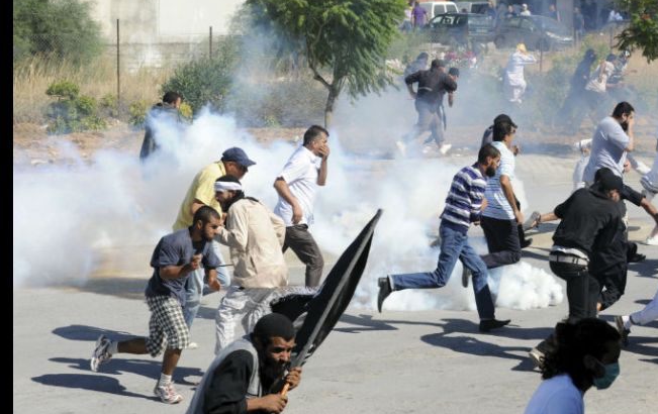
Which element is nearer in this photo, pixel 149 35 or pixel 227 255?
pixel 227 255

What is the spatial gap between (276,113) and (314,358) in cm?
1620

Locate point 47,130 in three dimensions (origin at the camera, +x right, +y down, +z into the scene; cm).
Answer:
(-520, -141, 2312)

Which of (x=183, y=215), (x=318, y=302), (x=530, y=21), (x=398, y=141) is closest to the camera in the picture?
(x=318, y=302)

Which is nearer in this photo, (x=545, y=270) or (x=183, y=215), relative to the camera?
(x=183, y=215)

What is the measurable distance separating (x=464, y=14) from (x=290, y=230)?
97.9ft

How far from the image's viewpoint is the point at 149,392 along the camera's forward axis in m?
8.53

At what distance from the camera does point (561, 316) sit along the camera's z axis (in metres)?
10.6

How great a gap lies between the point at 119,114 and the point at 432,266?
1341cm

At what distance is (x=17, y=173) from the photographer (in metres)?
17.9

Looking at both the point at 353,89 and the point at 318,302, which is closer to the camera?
the point at 318,302

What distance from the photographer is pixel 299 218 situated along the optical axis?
10.1 meters

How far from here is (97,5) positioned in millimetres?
34438

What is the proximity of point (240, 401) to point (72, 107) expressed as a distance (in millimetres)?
19692

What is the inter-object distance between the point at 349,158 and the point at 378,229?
7250 millimetres

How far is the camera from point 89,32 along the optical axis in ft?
96.7

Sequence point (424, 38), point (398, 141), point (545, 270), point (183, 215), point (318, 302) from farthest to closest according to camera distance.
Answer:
point (424, 38) → point (398, 141) → point (545, 270) → point (183, 215) → point (318, 302)

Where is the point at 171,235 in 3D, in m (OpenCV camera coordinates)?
(-1.04, 0.19, 8.23)

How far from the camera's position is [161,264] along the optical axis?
821 centimetres

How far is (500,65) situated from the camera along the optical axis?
32614 mm

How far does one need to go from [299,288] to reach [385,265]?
639 centimetres

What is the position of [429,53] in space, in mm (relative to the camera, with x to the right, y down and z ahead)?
(2576, -3968, 32195)

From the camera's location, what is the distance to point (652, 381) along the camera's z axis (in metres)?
8.65
